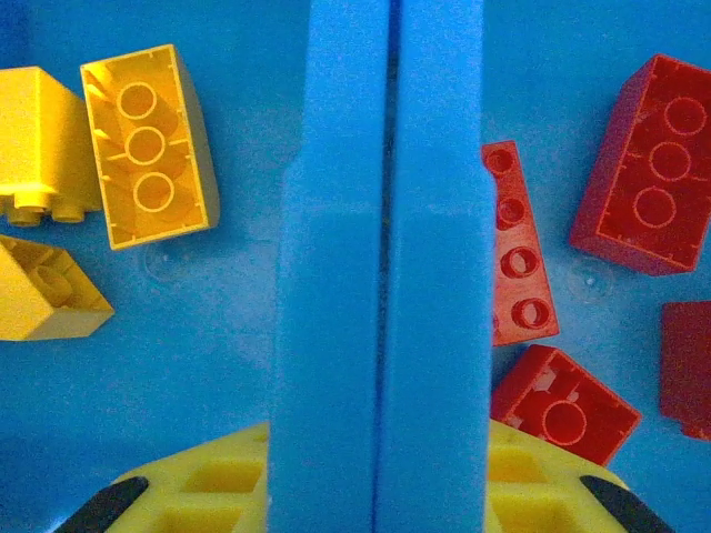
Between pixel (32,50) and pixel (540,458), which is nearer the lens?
Pixel (540,458)
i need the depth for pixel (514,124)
16.1 centimeters
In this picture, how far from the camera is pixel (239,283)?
15.7 centimeters
